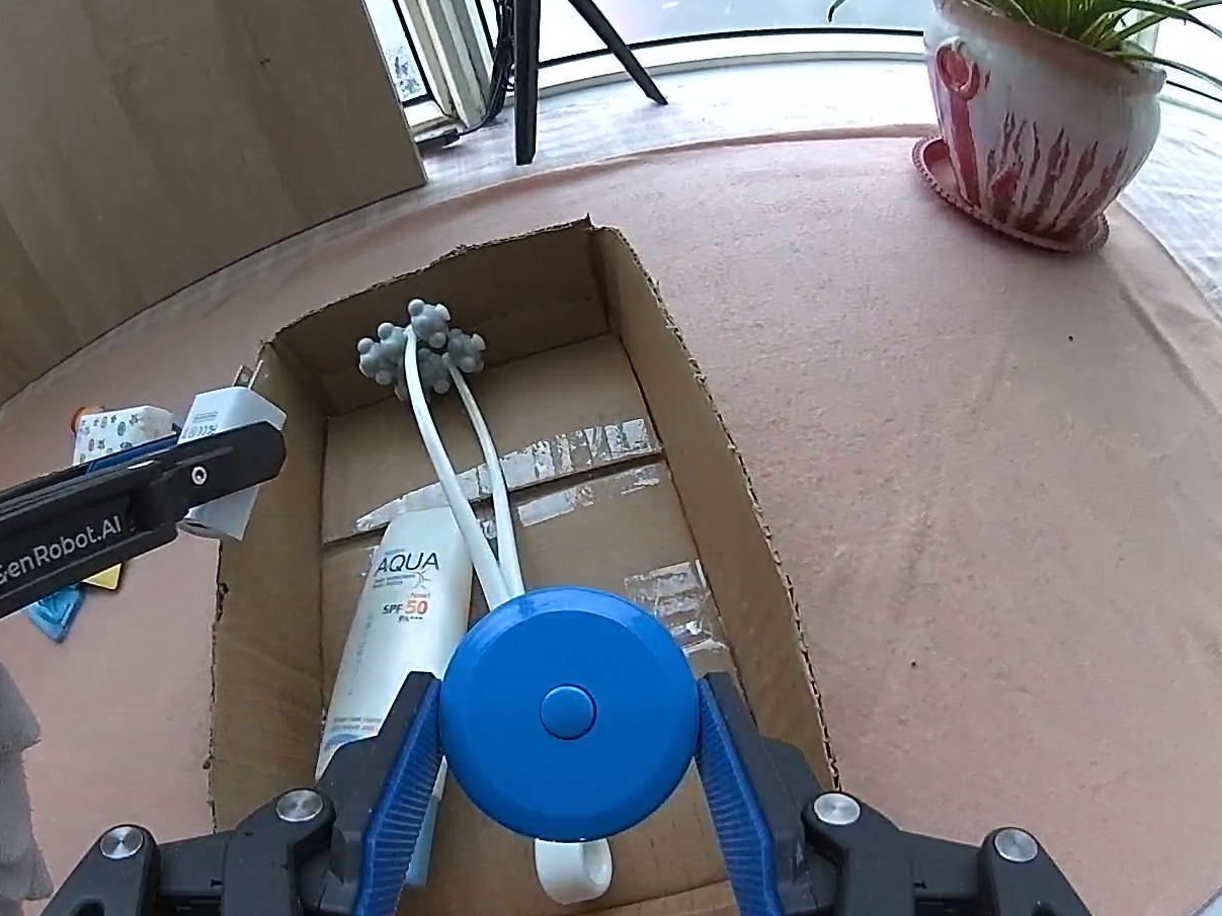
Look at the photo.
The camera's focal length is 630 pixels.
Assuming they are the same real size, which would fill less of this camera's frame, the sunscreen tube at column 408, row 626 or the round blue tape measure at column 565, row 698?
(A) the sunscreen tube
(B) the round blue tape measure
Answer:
(A) the sunscreen tube
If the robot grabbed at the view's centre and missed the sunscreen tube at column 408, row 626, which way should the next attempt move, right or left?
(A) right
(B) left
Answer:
(B) left
